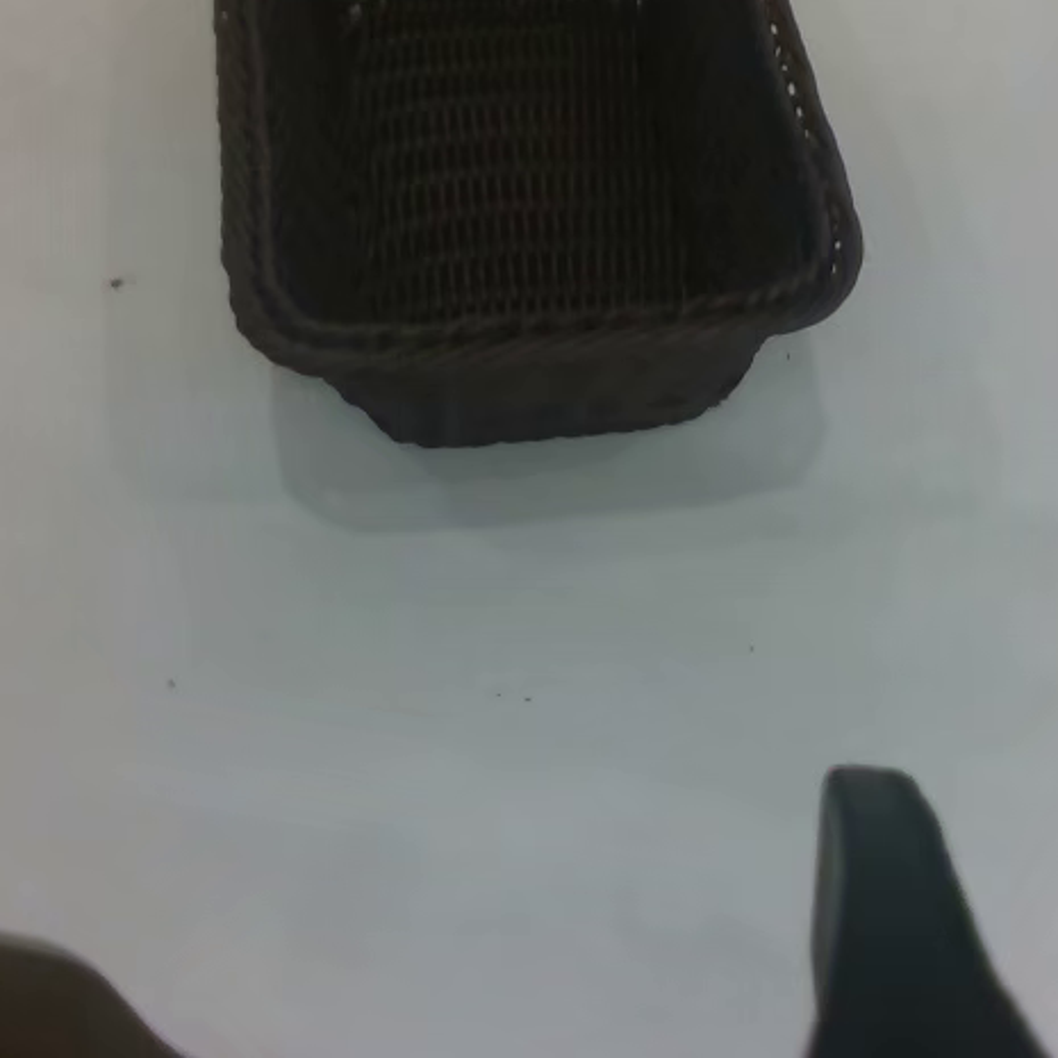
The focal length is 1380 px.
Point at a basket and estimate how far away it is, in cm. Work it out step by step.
Location: (531, 376)
Endpoints: (221, 207), (854, 207)
Apparent span = 854 - 221 = 633 px
Physical span ≈ 19.1 cm
Depth = focal length * physical span / apparent span = 1380 * 19.1 / 633 = 41.6 cm
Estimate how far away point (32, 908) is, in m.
0.419
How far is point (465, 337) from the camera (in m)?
0.396
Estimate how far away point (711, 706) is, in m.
0.463
